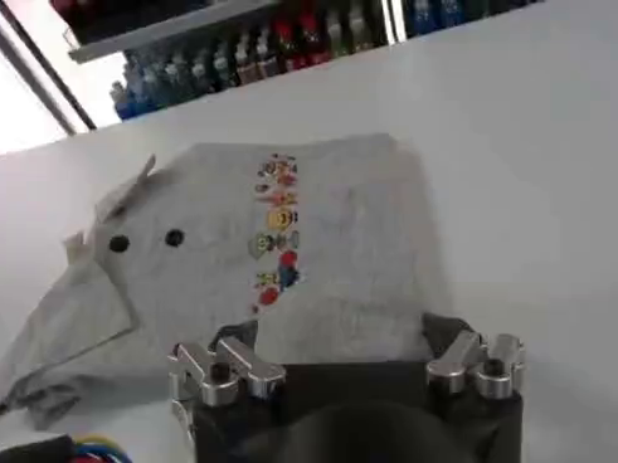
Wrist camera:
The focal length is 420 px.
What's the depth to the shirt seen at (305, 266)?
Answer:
27.2cm or so.
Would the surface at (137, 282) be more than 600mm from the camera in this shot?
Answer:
no
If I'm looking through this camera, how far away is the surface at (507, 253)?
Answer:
It's 25.3cm away.
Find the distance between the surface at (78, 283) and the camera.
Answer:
I'd estimate 28.8cm.
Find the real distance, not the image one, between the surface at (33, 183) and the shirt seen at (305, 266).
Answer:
Close to 43.6cm.
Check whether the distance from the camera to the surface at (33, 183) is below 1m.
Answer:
yes
